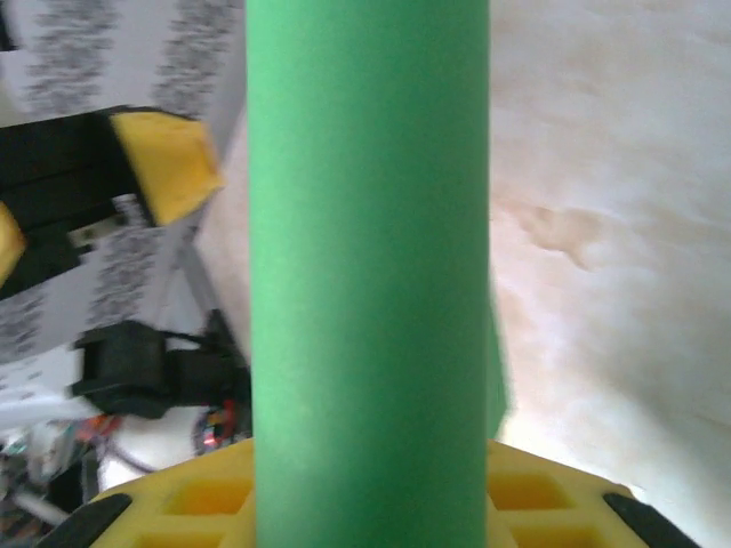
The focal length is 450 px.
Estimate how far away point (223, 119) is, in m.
0.666
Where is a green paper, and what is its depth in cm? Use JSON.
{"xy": [369, 90], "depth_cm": 5.2}
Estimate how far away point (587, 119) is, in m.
0.238
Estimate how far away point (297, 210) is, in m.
0.054
